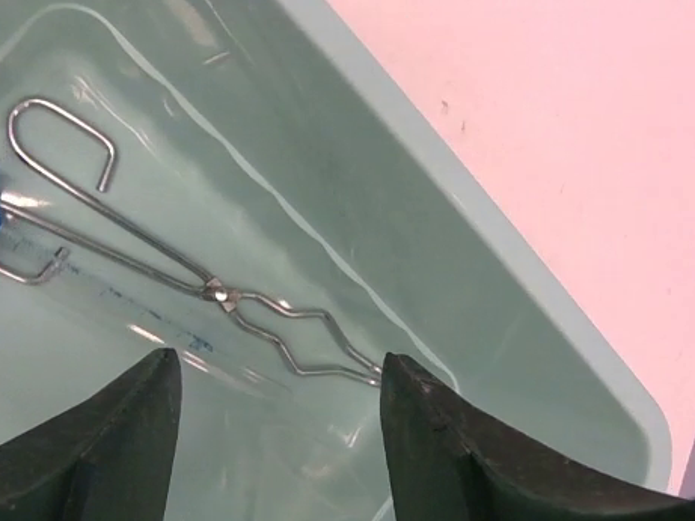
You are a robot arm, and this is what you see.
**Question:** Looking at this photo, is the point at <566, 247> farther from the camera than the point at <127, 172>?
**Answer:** yes

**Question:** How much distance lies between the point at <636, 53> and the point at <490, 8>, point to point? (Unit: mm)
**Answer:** around 114 mm

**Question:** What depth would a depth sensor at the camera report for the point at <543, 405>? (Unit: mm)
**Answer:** around 278 mm

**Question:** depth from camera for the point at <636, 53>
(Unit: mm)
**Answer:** around 427 mm

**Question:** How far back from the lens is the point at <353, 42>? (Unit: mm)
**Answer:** around 181 mm

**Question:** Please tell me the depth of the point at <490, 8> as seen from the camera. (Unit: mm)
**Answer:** around 374 mm

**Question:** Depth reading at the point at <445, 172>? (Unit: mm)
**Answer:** around 199 mm

